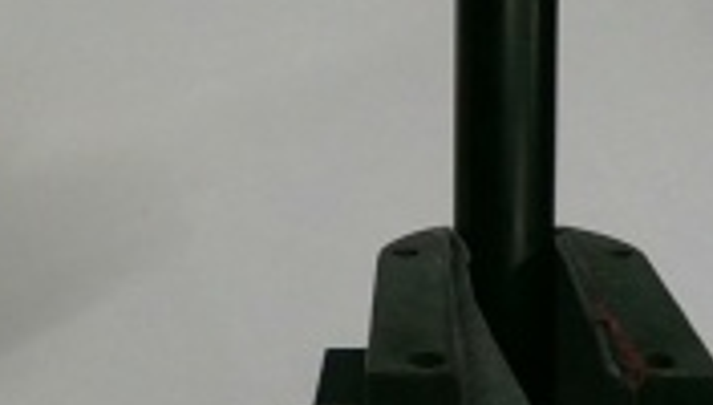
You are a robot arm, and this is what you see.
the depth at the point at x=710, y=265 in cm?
22 centimetres
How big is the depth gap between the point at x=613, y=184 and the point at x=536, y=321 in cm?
15 centimetres
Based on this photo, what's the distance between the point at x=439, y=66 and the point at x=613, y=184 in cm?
7 centimetres
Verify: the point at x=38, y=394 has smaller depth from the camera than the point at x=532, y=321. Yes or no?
no
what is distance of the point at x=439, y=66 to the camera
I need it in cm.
28 centimetres
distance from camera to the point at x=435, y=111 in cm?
26 centimetres
